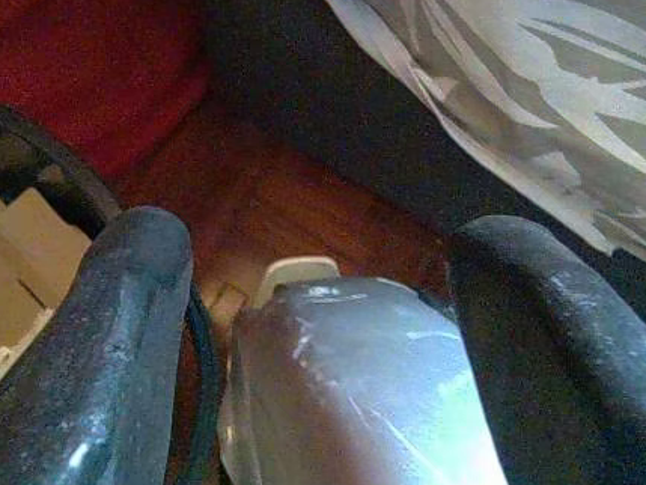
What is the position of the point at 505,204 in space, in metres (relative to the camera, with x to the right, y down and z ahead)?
(0.120, -0.026, 0.416)

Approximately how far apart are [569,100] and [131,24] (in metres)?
0.32

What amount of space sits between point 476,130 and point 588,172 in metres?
0.06

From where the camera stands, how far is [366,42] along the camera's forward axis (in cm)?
34.5

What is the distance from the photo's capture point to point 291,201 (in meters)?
0.59

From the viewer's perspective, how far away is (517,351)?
0.08 metres

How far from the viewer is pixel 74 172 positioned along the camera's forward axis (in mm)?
281

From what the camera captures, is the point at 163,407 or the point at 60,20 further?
the point at 60,20

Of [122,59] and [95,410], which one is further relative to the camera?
[122,59]

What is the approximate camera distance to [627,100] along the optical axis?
0.28 metres

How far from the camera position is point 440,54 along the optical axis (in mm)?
315

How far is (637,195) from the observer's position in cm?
32.6

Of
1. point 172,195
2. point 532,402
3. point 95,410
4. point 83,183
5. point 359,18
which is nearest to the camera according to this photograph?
point 95,410

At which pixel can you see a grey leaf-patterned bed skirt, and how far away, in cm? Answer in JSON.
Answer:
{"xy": [575, 74], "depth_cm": 28.0}

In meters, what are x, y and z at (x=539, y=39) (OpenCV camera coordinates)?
(0.096, -0.090, 0.274)

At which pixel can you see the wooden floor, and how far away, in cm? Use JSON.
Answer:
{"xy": [258, 202], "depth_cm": 58.9}

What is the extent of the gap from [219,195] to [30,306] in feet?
0.81

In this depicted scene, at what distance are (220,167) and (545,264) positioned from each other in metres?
0.53

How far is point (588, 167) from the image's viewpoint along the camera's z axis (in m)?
0.32
